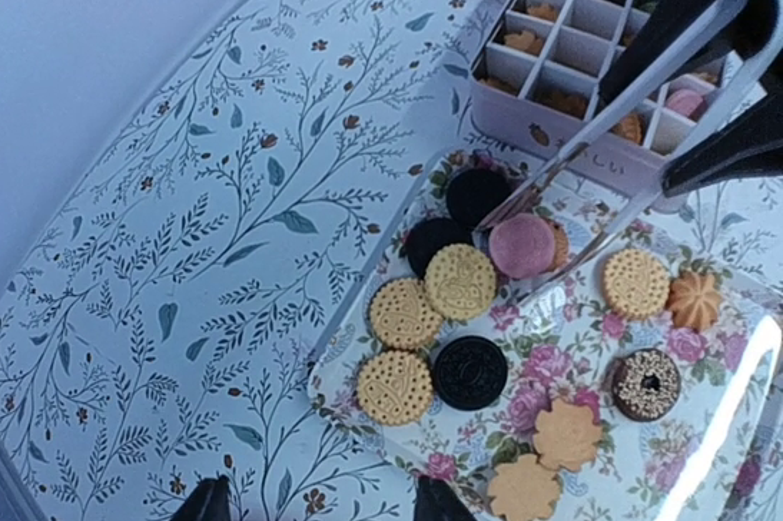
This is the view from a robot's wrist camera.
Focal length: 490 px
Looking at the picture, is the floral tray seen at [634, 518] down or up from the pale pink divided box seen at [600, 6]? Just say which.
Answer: down
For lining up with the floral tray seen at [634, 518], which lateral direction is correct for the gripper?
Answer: right
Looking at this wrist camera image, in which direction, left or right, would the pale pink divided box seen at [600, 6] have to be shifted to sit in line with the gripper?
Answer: left
